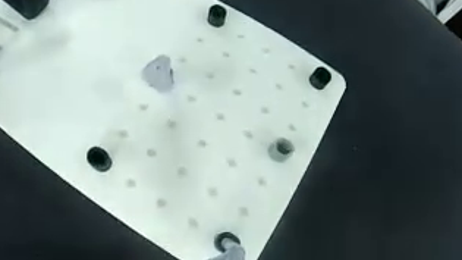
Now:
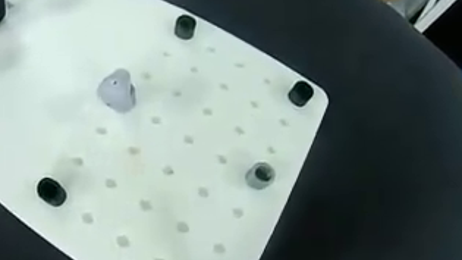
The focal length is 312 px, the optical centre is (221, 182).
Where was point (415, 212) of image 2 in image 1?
[424, 191]
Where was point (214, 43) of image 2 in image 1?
[244, 30]
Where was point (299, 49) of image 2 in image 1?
[322, 36]
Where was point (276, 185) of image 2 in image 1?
[295, 159]
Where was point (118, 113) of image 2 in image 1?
[159, 93]
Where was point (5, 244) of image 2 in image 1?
[54, 205]
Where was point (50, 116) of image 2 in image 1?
[97, 94]
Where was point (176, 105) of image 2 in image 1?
[210, 86]
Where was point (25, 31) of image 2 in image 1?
[69, 17]
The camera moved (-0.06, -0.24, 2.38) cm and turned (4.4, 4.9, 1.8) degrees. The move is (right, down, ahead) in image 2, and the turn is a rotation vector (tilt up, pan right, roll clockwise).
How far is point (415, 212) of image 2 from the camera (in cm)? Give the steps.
In image 1: (424, 191)
Lens distortion: too large to triangulate
Estimated depth ≈ 18.9 cm
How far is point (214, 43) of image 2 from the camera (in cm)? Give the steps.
In image 1: (244, 30)
Lens distortion: too large to triangulate
Estimated depth ≈ 17.8 cm
